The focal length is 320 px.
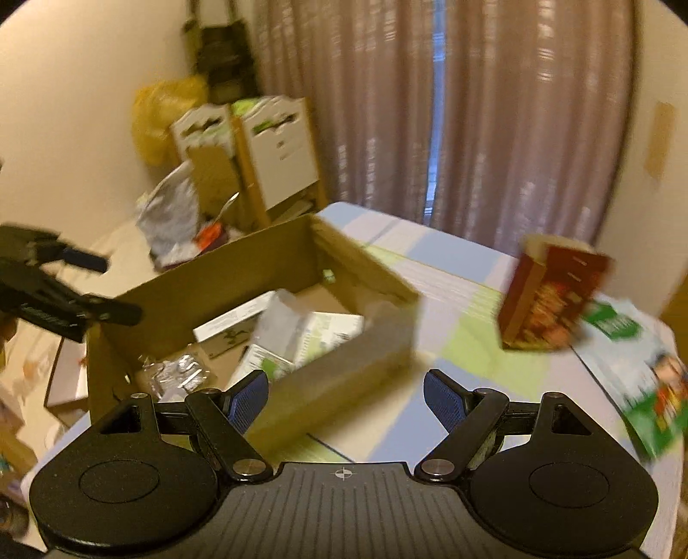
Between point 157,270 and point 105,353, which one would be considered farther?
point 157,270

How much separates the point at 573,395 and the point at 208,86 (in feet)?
6.378

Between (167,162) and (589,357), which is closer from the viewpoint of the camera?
(589,357)

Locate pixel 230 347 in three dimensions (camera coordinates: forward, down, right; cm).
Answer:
(42.1, 6.9, -15.6)

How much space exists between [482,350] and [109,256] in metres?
1.461

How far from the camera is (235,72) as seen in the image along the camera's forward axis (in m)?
1.487

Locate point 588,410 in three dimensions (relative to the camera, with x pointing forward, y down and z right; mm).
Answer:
(309, 147, 321)

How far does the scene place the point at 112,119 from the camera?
1.029 meters

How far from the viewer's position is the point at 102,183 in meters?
1.152

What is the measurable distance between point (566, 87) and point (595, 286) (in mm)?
1079

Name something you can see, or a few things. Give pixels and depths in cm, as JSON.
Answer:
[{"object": "dark red carton", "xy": [553, 299], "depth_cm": 32.2}]

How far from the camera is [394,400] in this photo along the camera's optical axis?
0.357 m

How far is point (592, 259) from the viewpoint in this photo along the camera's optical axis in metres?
0.277

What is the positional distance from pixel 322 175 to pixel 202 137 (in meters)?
0.542

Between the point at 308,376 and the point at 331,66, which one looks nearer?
the point at 308,376

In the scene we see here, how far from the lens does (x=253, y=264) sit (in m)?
0.419

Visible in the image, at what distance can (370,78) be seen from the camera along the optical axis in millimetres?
1228

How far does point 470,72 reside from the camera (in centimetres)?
100.4
